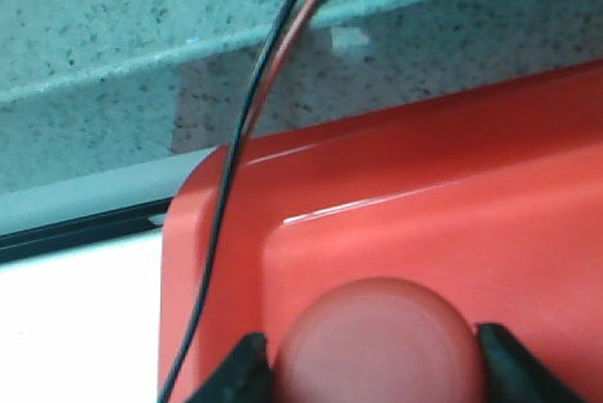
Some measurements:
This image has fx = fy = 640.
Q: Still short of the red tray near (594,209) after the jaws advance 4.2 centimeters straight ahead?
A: Yes
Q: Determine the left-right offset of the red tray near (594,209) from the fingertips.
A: 71 millimeters to the right
